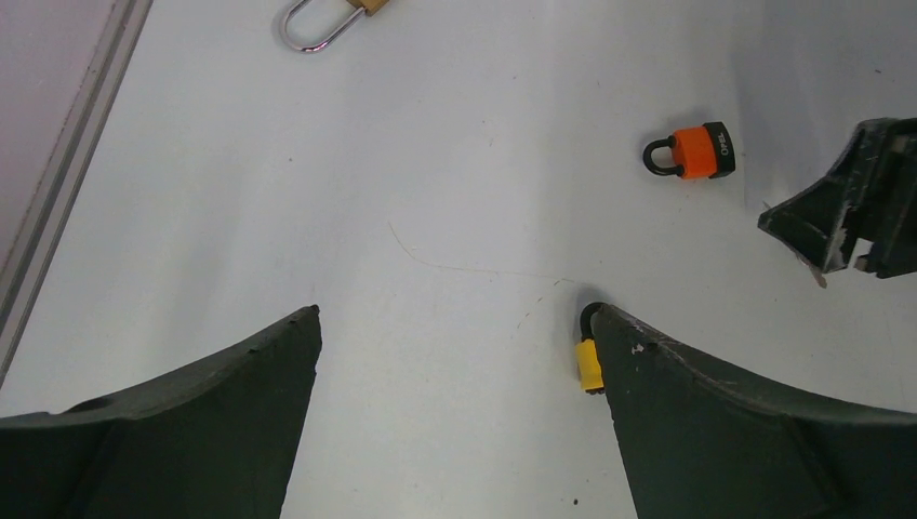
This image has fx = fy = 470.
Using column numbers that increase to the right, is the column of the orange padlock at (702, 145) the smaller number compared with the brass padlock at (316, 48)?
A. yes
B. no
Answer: B
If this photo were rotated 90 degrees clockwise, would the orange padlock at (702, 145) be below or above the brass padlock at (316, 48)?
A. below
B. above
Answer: A
